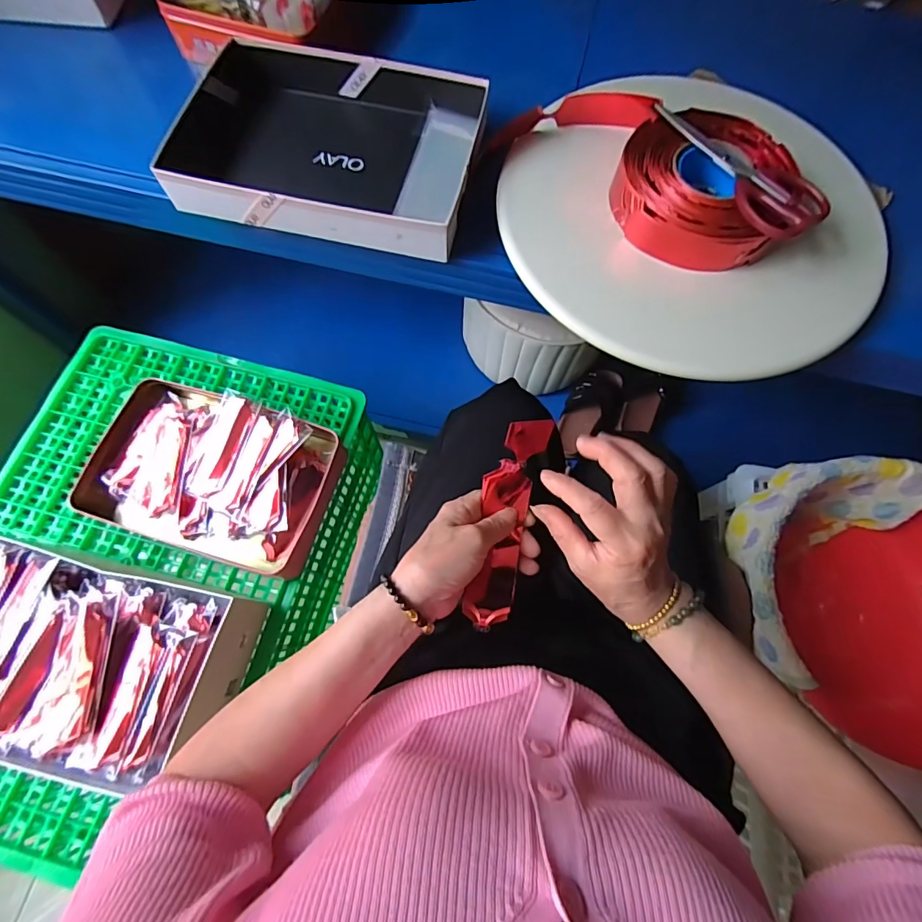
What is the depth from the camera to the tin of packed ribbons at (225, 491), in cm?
63.1
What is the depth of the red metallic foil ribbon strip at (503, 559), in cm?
36.5
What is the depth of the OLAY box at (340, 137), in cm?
52.0
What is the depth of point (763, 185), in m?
0.457
